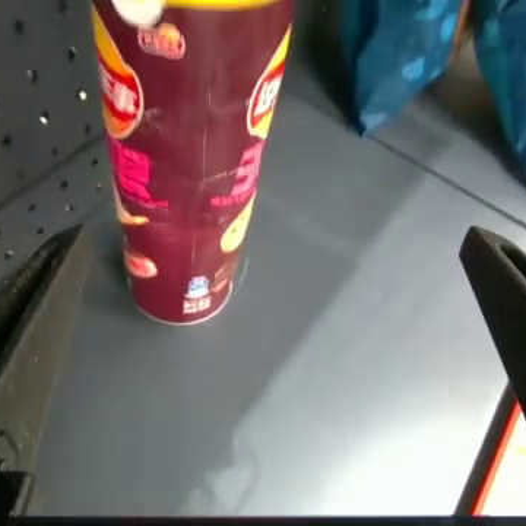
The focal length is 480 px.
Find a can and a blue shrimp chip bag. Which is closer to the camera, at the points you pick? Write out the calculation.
Can: at (190, 51), depth ≈ 14.6 cm
Blue shrimp chip bag: at (399, 31), depth ≈ 38.7 cm
Comparison: 14.6 < 38.7
Answer: can
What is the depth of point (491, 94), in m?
0.418
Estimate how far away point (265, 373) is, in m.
0.262
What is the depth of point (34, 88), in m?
0.203
